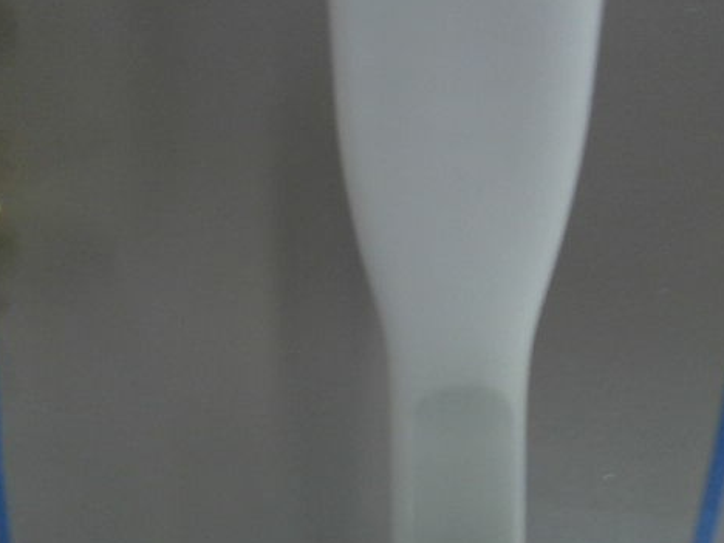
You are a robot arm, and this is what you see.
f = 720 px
### I'm trying to figure out if pixel (435, 177) or pixel (553, 382) is closer to the camera. Which?
pixel (435, 177)

### I'm trying to figure out if pixel (327, 174) or pixel (395, 243) is closer to the camera. Which?
pixel (395, 243)

### How much is the distance from pixel (181, 458) to pixel (327, 174)? Measure in mm. Digits only.
181

